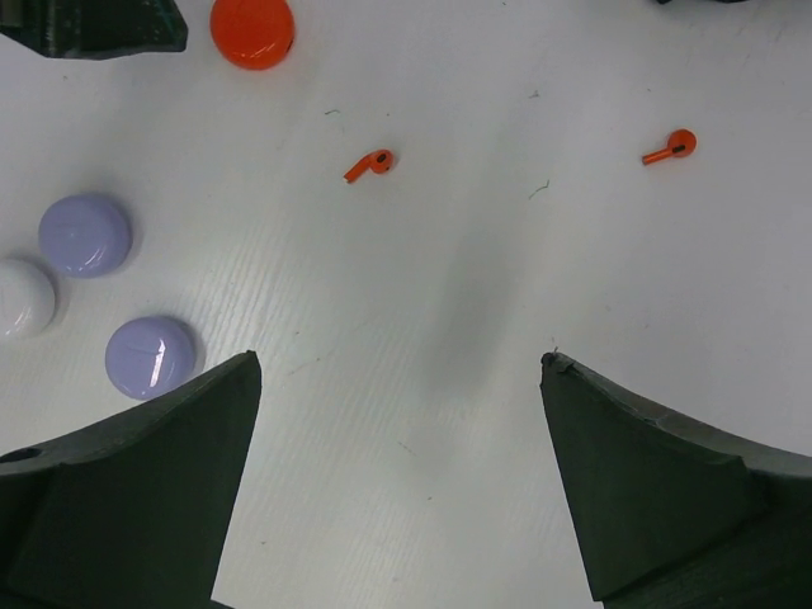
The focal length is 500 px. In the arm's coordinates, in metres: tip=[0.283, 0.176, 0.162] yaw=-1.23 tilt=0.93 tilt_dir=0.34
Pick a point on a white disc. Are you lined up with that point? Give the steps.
White disc: at (27, 291)
Going straight down, the gripper lands at: (403, 344)
Error right in the picture ≈ -0.224 m
Error up in the picture ≈ 0.032 m
Picture right, in the arm's axes = (cos(yaw), sin(yaw)) = (cos(-1.23), sin(-1.23)) = (0.334, -0.942)
Picture up, in the arm's axes = (-sin(yaw), cos(yaw)) = (0.942, 0.334)
Move = error right × picture right + error up × picture up = -0.224 × (0.334, -0.942) + 0.032 × (0.942, 0.334) = (-0.045, 0.222) m
New position = tip + move = (0.283, 0.176) + (-0.045, 0.222) = (0.238, 0.398) m
Length of the move = √((-0.045)² + 0.222²) = 0.227 m
Lined up (within 0.02 m)? 0.227 ≥ 0.02, so no
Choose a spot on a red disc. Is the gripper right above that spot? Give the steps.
Red disc: at (251, 31)
Going straight down, the gripper lands at: (403, 344)
Error right in the picture ≈ -0.088 m
Error up in the picture ≈ 0.183 m
Picture right, in the arm's axes = (cos(yaw), sin(yaw)) = (cos(-1.23), sin(-1.23)) = (0.334, -0.942)
Picture up, in the arm's axes = (-sin(yaw), cos(yaw)) = (0.942, 0.334)
Move = error right × picture right + error up × picture up = -0.088 × (0.334, -0.942) + 0.183 × (0.942, 0.334) = (0.143, 0.144) m
New position = tip + move = (0.283, 0.176) + (0.143, 0.144) = (0.426, 0.320) m
Length of the move = √(0.143² + 0.144²) = 0.203 m
Lined up (within 0.02 m)? 0.203 ≥ 0.02, so no
